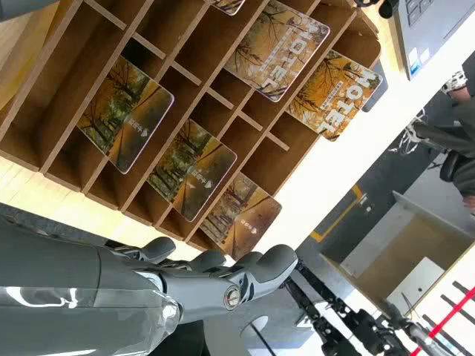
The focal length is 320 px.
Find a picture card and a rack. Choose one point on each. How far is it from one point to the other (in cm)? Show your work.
Picture card: pixel (132, 101), depth ~ 18.2 cm
Rack: pixel (178, 37), depth ~ 17.9 cm
Gap across the image ~ 4.5 cm
Depth gap = 18.2 - 17.9 = 0.3 cm
Distance = sqrt(gap across the image**2 + depth gap**2) = sqrt(4.5**2 + 0.3**2) = 4.5 cm
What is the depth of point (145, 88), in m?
0.18
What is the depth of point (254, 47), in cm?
19.8
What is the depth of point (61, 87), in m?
0.21
